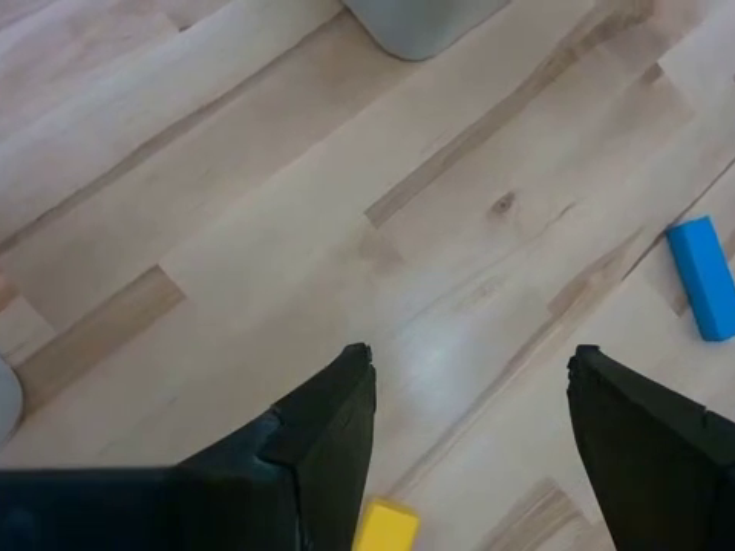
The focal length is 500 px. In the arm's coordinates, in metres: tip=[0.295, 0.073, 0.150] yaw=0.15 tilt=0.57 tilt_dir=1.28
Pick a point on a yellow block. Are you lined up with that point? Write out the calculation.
Yellow block: at (391, 521)
Where the gripper would land: (370, 362)
Gap right in the image ≈ 0.009 m
Gap up in the image ≈ -0.075 m
Image right, in the arm's axes = (cos(yaw), sin(yaw)) = (cos(0.15), sin(0.15)) = (0.989, 0.149)
Image up, in the arm's axes = (-sin(yaw), cos(yaw)) = (-0.149, 0.989)
Move = gap right * image right + gap up * image up = 0.009 * (0.989, 0.149) + (-0.075) * (-0.149, 0.989) = (0.020, -0.073) m
Target = tip + move = (0.295, 0.073) + (0.020, -0.073) = (0.315, 0.000) m
Distance to move = sqrt(0.020^2 + (-0.073)^2) = 0.076 m
Lined up (within 0.02 m)? 0.076 >= 0.02, so no
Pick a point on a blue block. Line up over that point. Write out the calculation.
Blue block: at (694, 244)
Where the gripper would land: (370, 362)
Gap right in the image ≈ 0.196 m
Gap up in the image ≈ 0.071 m
Image right, in the arm's axes = (cos(yaw), sin(yaw)) = (cos(0.15), sin(0.15)) = (0.989, 0.149)
Image up, in the arm's axes = (-sin(yaw), cos(yaw)) = (-0.149, 0.989)
Move = gap right * image right + gap up * image up = 0.196 * (0.989, 0.149) + 0.071 * (-0.149, 0.989) = (0.183, 0.099) m
Target = tip + move = (0.295, 0.073) + (0.183, 0.099) = (0.478, 0.172) m
Distance to move = sqrt(0.183^2 + 0.099^2) = 0.208 m
Lined up already (within 0.02 m)? 0.208 >= 0.02, so no
